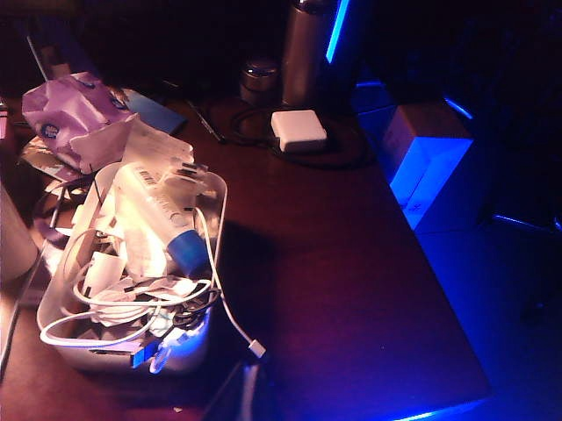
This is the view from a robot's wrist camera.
If the white charger were pulled directly toward the purple packet at [75, 115], would it move to the right or left in the image?
Answer:
left
A person stands opposite the camera, facing it. Is 'reach right from the white charger' the right advice for getting the liquid glue?
Answer:
yes
In a depth visualization where nearer surfaces are drawn brighter, which would appear darker, the white charger or the liquid glue?
Answer:
the white charger
If rows were numbered upward starting from the bottom edge, which of the liquid glue or the purple packet at [75, 115] would be in a lower-numbered row?
Answer:
the liquid glue
Would the blue cap at [186, 250] slide through a gap that the white charger only barely fits through?
Answer:
yes
